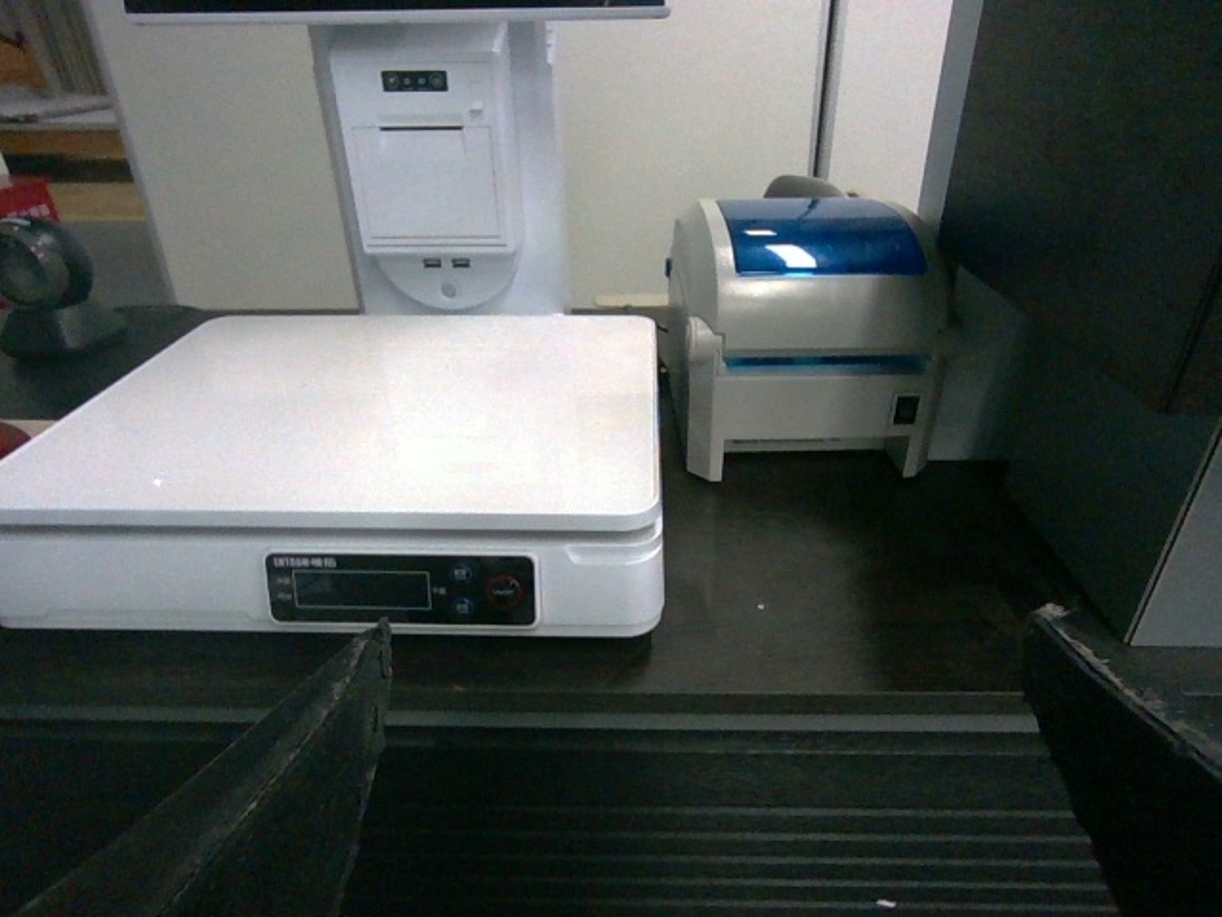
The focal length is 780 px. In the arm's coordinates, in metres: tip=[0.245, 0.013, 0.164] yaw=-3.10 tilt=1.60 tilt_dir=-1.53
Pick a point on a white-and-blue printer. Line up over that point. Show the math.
White-and-blue printer: at (808, 300)
Spot straight below the gripper: below the picture
Gap right in the picture ≈ 0.102 m
Gap up in the picture ≈ 0.409 m
Picture right, in the arm's axes = (cos(yaw), sin(yaw)) = (cos(-3.10), sin(-3.10)) = (-0.999, -0.042)
Picture up, in the arm's axes = (-sin(yaw), cos(yaw)) = (0.042, -0.999)
Move = gap right · picture right + gap up · picture up = 0.102 · (-0.999, -0.042) + 0.409 · (0.042, -0.999) = (-0.085, -0.413) m
New position = tip + move = (0.245, 0.013) + (-0.085, -0.413) = (0.160, -0.400) m
Distance to move = √((-0.085)² + (-0.413)²) = 0.422 m
Lined up before moving (within 0.02 m)? 0.422 ≥ 0.02, so no
